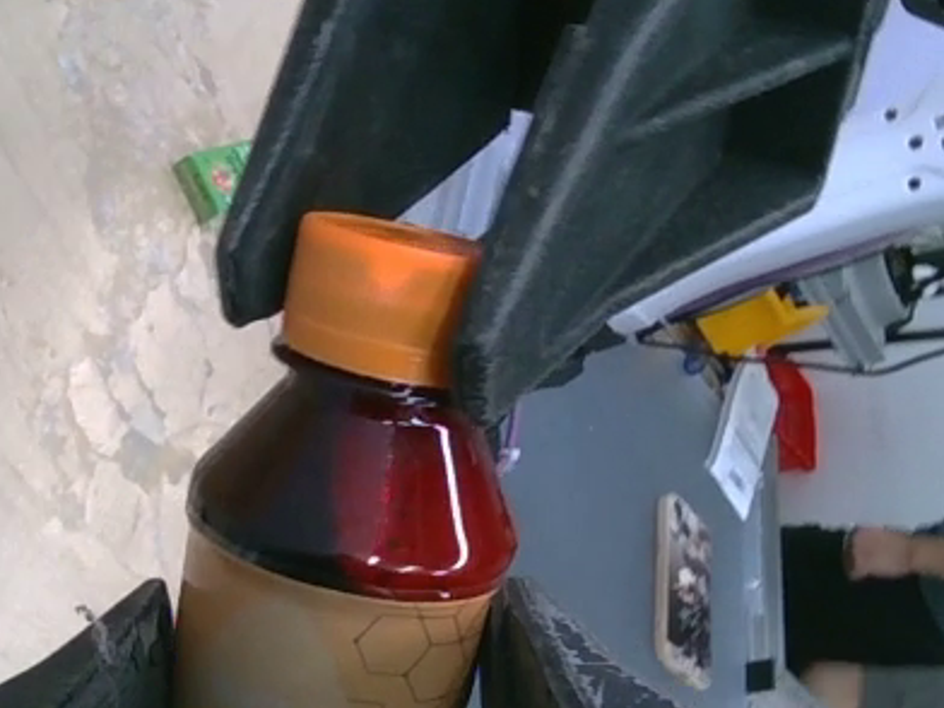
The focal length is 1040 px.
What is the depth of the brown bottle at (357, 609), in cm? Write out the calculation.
Actual size ≈ 3.7 cm
Edge pixels: (183, 566), (478, 639)
Apparent size = √((478 - 183)² + (639 - 566)²) = 304 px
Depth = focal length × actual size / apparent size = 1040 × 3.7 / 304 = 12.7 cm
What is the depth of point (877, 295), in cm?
139.2
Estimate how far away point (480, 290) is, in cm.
11.3
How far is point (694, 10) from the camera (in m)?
0.128
